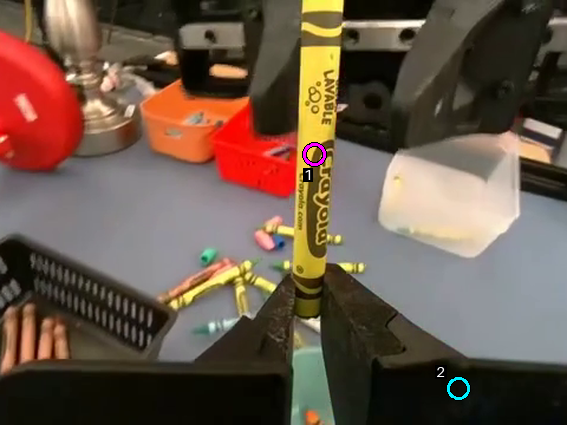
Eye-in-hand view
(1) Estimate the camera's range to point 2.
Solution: 3.6 centimetres
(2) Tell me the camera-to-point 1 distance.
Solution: 8.4 centimetres
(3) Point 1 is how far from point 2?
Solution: 5.7 centimetres
